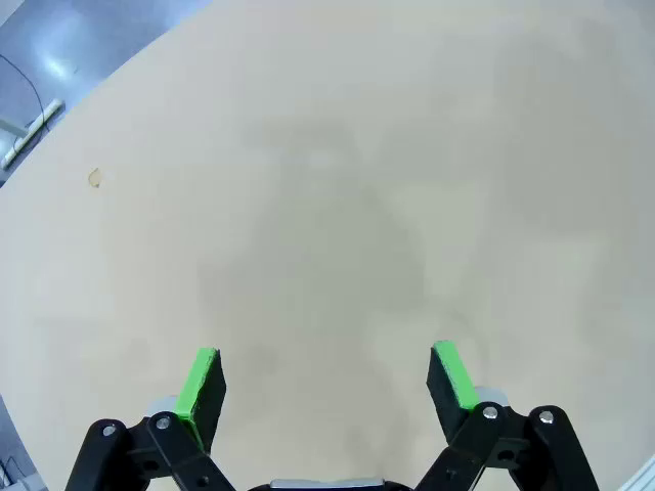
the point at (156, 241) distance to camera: 27 centimetres.
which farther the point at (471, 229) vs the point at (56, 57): The point at (56, 57).
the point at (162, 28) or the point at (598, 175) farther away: The point at (162, 28).
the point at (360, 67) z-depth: 27 centimetres.
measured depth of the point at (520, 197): 25 centimetres.
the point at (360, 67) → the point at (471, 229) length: 15 centimetres.
